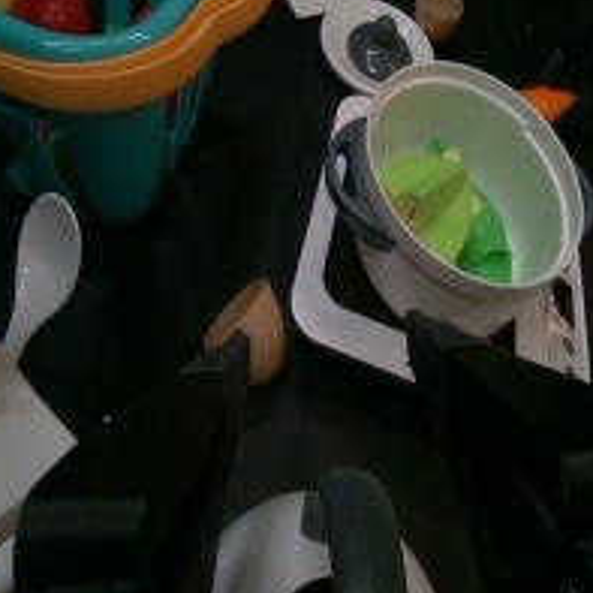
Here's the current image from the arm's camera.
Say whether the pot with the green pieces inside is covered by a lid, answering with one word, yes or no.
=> No
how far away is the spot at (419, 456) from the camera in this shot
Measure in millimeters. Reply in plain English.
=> Around 276 mm.
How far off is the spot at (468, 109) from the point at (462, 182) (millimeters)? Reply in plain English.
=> Approximately 63 mm.
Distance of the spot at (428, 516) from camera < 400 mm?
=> Yes.
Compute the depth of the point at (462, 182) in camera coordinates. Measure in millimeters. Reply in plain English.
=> Its depth is about 272 mm.
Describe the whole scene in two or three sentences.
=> Toy kitchen items are spread over a black surface, including a white pot with grey handles holding green pieces. A teal basket with an orange rim, a white spoon and a small brown cup-like piece are also in view. Dark gripper fingers reach in from the bottom of the picture.
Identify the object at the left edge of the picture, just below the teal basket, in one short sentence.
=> It is a white spoon.
